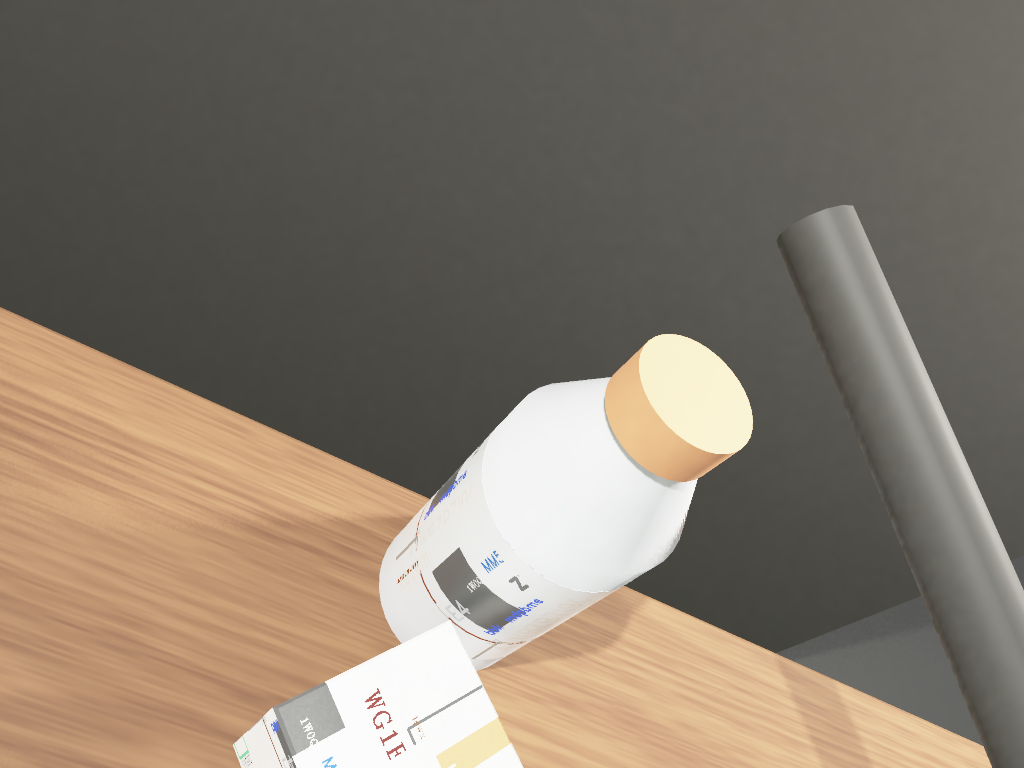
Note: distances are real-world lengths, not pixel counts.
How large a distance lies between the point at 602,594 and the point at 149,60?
19.68 inches

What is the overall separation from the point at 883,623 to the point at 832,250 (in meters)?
1.341

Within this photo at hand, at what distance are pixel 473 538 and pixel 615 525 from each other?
40 mm

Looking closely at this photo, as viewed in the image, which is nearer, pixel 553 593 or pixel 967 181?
pixel 553 593

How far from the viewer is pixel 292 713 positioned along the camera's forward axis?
0.171m

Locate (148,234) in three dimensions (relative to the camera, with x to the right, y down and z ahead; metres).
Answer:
(-0.300, -0.123, 0.639)

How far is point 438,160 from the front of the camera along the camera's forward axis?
53.5 cm

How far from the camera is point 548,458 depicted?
0.175 m

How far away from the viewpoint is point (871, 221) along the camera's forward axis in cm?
50.8

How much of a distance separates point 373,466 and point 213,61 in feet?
1.454

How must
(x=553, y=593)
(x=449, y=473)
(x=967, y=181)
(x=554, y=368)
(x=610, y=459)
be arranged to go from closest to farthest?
1. (x=610, y=459)
2. (x=553, y=593)
3. (x=967, y=181)
4. (x=554, y=368)
5. (x=449, y=473)

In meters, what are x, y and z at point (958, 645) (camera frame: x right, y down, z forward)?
(0.106, 0.062, 0.185)

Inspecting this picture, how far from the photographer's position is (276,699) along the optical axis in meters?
0.213

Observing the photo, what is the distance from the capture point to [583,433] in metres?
0.172

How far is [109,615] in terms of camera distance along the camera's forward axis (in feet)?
0.671

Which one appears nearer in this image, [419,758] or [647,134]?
[419,758]

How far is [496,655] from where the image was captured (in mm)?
229
